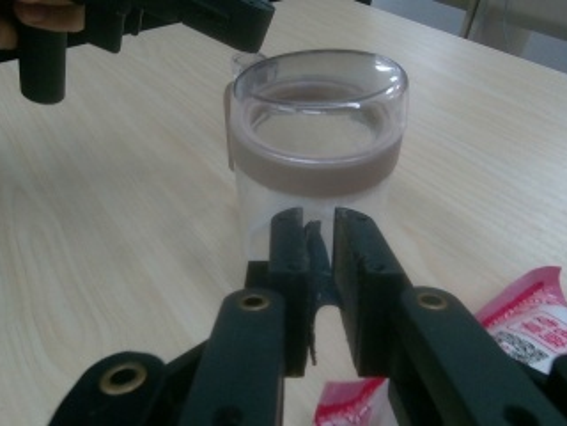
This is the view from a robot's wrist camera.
What distance separates the spot at 413,403 from the red-and-white packet at 546,327? In cm, please.
Around 13.5 centimetres
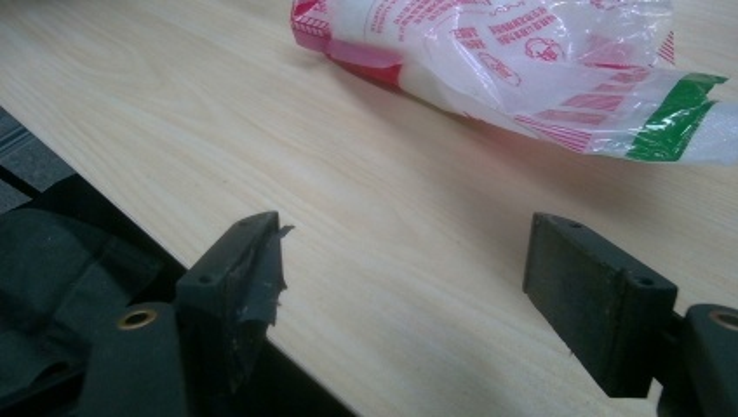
What distance separates the spot at 439,51 from the spot at 53,348? In cm, please.
Around 27.2 centimetres
